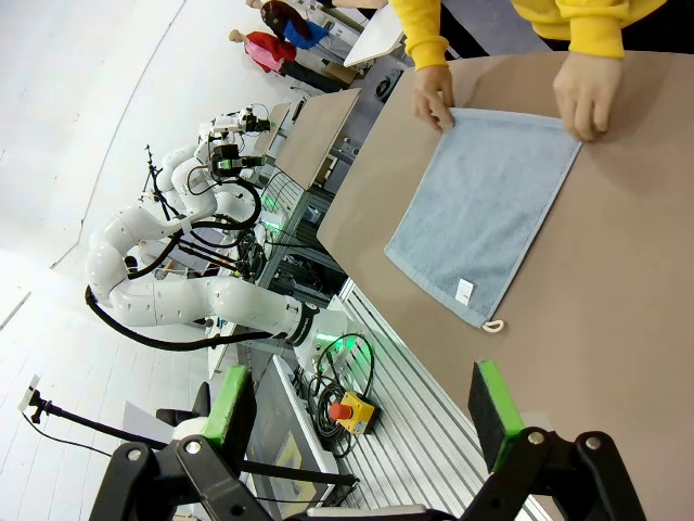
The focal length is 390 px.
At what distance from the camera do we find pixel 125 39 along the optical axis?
3.740m

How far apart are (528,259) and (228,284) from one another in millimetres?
672

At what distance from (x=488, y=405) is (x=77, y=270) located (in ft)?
17.283

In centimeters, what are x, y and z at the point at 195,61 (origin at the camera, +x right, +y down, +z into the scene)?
(-197.1, -265.0, 432.1)

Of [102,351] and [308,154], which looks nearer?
[308,154]

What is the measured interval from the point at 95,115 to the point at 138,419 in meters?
4.151

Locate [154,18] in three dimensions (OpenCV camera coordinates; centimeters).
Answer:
(-245.5, -313.5, 383.5)

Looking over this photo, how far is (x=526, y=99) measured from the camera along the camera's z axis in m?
0.603

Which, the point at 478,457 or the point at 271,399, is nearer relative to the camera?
the point at 478,457

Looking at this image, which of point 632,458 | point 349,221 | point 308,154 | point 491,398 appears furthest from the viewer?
point 308,154

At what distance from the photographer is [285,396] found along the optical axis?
3.747 ft

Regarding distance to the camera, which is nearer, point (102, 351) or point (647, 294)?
point (647, 294)

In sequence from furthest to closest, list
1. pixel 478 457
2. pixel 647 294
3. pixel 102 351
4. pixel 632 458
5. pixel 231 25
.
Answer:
pixel 231 25 > pixel 102 351 > pixel 478 457 > pixel 647 294 > pixel 632 458

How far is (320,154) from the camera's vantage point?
2061 millimetres

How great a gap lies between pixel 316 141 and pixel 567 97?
1929mm

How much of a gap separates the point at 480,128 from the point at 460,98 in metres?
0.144

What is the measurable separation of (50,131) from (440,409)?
5158 mm

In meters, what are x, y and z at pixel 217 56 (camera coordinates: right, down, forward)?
(-1.723, -2.755, 4.452)

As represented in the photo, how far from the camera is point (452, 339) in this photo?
0.570 meters

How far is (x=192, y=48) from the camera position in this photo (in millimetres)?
4236

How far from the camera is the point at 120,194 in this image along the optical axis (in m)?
4.360

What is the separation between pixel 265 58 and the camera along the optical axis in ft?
15.192

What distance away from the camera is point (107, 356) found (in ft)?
10.614
